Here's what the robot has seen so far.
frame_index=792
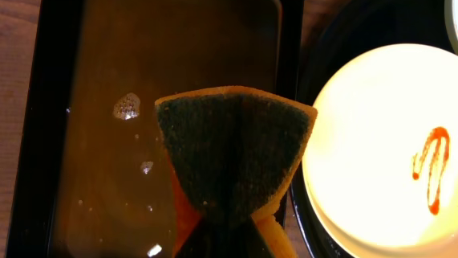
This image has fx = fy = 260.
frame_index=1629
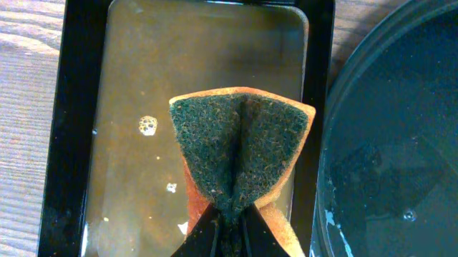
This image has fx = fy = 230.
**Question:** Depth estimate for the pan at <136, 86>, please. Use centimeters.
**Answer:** 20.0

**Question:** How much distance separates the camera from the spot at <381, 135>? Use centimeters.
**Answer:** 19.1

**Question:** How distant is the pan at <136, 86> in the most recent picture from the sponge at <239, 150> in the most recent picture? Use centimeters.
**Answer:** 14.9

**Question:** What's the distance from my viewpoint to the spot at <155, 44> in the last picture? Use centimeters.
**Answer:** 20.0

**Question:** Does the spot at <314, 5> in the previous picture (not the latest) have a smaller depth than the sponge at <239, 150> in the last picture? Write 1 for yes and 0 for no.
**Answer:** 0

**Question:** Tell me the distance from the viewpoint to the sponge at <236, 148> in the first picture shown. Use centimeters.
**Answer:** 8.2

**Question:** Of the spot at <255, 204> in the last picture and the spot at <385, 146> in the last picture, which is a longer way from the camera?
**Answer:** spot at <385, 146> in the last picture

